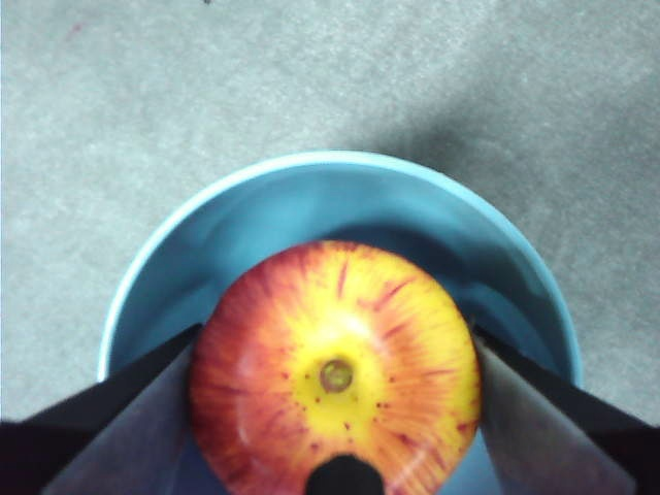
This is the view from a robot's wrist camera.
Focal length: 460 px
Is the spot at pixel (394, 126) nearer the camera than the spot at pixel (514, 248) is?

nope

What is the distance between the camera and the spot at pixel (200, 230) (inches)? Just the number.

5.2

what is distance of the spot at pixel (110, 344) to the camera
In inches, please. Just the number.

4.5

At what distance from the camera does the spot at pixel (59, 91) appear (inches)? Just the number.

6.8

